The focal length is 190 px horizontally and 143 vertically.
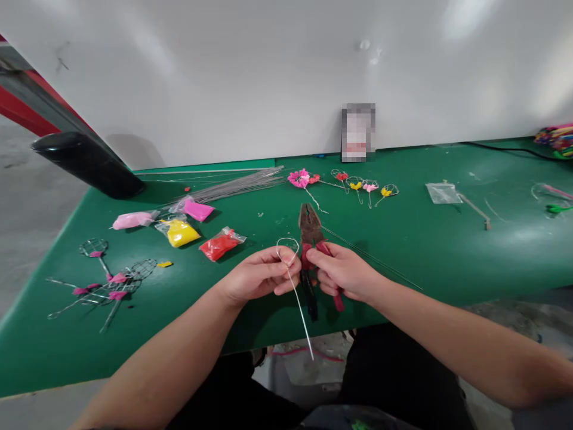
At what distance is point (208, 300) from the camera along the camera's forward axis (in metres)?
0.23

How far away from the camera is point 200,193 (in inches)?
18.37

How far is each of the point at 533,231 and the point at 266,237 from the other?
1.901 feet

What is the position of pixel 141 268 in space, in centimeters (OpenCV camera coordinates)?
(-26.2, 12.8, 34.4)

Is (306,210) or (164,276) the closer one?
(306,210)

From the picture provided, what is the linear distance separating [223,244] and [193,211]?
0.408 ft

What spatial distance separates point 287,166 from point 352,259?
0.40 m

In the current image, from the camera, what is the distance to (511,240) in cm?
38.4

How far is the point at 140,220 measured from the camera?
394mm

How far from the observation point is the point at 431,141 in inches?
23.09

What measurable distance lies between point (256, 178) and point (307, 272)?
352mm

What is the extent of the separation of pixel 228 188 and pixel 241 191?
39 millimetres

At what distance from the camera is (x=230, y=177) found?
0.51m

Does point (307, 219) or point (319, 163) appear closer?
point (307, 219)

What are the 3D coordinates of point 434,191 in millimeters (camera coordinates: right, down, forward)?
(362, -75, 452)

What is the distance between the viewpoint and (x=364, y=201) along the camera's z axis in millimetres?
437

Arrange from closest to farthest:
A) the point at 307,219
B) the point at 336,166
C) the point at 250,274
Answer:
the point at 250,274, the point at 307,219, the point at 336,166

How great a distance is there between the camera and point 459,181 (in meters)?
0.49

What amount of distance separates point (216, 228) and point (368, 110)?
1.659 ft

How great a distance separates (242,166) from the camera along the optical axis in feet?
1.76

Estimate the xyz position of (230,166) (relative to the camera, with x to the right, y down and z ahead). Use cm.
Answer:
(-15.9, -18.3, 53.9)

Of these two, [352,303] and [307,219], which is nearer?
[307,219]

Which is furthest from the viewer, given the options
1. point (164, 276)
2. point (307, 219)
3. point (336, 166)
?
point (336, 166)
